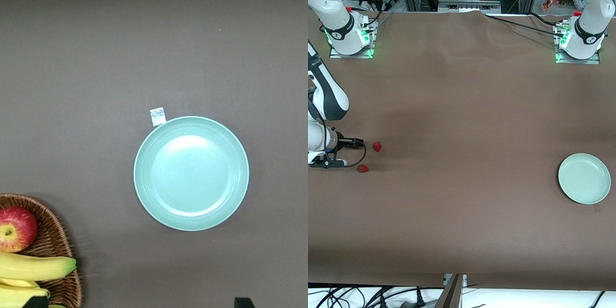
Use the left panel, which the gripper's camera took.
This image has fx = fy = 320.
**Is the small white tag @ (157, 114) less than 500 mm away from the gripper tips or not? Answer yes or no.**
Yes

